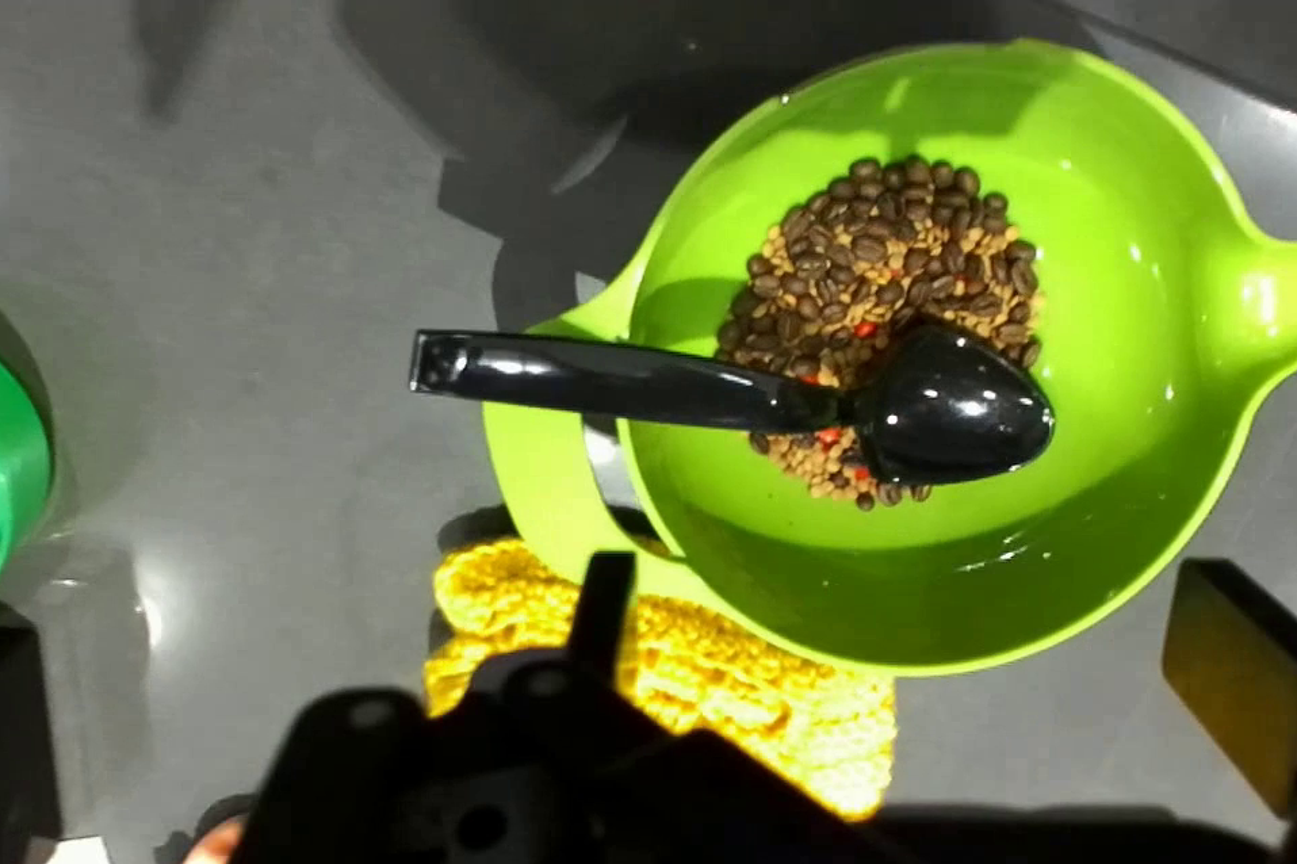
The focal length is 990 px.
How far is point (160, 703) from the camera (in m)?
0.415
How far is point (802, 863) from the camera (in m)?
0.081
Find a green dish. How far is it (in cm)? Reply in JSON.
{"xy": [937, 587], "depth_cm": 37.9}
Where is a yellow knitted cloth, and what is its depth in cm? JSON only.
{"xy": [708, 679], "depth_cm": 35.8}
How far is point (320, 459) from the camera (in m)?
0.382
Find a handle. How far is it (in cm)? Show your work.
Pixel: (535, 370)
Endpoints: (622, 417), (631, 346)
Size in the image = √((631 - 622)² + (417 - 346)²) = 72 px
Actual size ≈ 2.0 cm
Distance = focal length · actual size / size in the image = 990 · 2.0 / 72 = 27.5 cm
